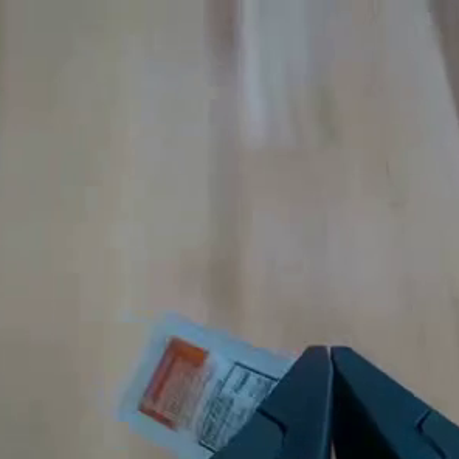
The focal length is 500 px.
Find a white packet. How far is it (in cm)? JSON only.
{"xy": [207, 377], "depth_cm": 14.9}
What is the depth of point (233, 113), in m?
0.190
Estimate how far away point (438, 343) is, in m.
0.158
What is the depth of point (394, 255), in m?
0.170
